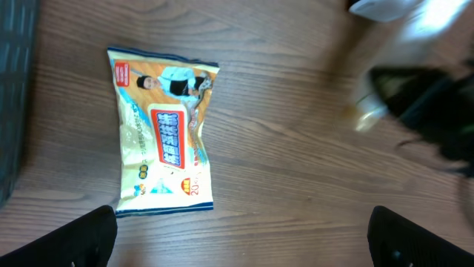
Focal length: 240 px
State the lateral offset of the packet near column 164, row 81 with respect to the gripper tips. left by 3.5 in
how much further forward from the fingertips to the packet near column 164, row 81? 8.7 in
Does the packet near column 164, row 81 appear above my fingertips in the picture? yes
